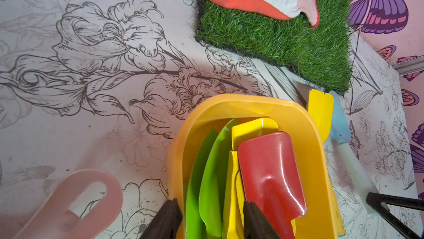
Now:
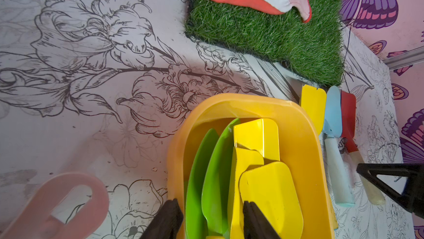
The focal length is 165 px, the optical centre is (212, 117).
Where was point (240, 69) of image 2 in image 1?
[247, 73]
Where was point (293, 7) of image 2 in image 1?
[301, 13]
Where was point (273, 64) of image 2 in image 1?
[281, 68]
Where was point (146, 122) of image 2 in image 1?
[157, 123]
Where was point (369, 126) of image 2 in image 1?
[378, 132]
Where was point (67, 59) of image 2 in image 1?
[85, 62]
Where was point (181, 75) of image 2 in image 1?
[190, 78]
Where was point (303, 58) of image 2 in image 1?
[311, 63]
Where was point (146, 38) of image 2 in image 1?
[157, 42]
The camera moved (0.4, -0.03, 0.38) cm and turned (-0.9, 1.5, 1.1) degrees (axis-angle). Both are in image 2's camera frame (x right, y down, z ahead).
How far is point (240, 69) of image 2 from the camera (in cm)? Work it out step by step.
Match in image 1: (247, 73)
Lens distortion: small
Without the rotation = (247, 73) rotated by (0.9, -1.5, -1.1) degrees = (242, 70)
Parallax in x = 242 - 240 = 2 px, too small to triangulate
Depth: about 22.3 cm
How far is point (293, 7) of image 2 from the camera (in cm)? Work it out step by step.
Match in image 1: (301, 13)
Lens distortion: small, but non-square pixels can throw off triangulation
Depth: about 24.7 cm
